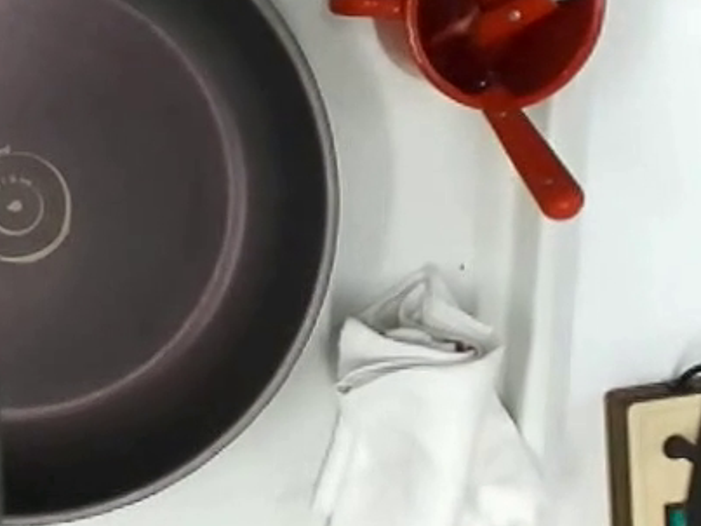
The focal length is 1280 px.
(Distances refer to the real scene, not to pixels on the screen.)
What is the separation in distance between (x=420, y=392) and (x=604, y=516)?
159 mm

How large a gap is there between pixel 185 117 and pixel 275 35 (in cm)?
7.1

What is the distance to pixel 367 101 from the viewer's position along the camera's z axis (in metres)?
0.673

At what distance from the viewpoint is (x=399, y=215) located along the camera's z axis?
69.0cm

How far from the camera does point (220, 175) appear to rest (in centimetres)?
65.3

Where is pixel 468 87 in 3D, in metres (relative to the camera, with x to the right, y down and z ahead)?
(0.053, -0.082, 0.619)

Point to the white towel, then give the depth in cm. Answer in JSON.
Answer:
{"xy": [421, 460], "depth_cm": 66.2}

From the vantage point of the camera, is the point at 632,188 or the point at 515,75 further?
the point at 632,188

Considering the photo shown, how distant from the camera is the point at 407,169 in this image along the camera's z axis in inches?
27.01

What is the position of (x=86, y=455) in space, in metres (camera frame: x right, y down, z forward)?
(-0.133, 0.098, 0.633)

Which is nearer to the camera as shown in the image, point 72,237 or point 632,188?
point 72,237

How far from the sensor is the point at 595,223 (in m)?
0.720

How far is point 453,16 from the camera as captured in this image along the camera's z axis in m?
0.634

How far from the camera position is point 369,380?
655 millimetres

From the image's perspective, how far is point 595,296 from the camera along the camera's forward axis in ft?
2.385

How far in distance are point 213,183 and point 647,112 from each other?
234mm

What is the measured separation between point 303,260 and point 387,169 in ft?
0.264
